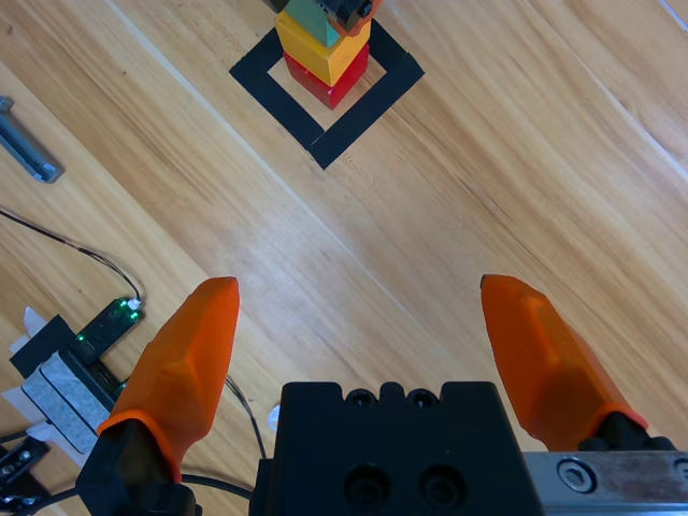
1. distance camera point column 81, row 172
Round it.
Around 32 cm
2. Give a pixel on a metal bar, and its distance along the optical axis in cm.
column 27, row 141, 31 cm
